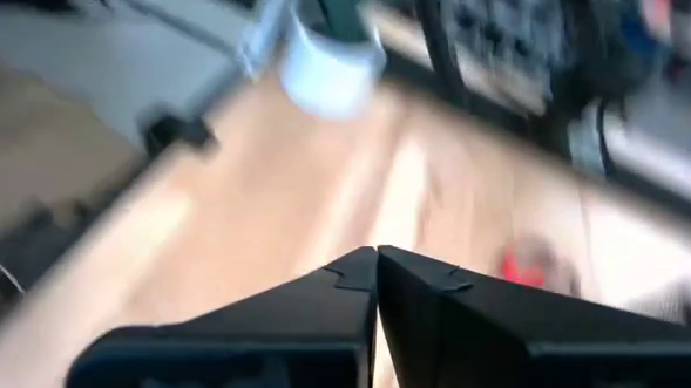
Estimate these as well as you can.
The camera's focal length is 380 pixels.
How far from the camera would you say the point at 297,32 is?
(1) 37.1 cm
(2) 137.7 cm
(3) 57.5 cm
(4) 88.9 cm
(1)
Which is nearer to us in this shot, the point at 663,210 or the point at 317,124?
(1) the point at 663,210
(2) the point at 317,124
(2)
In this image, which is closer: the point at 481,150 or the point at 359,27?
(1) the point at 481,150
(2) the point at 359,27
(2)
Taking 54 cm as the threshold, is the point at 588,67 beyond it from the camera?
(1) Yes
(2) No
(2)
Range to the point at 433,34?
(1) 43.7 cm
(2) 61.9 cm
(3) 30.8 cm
(1)
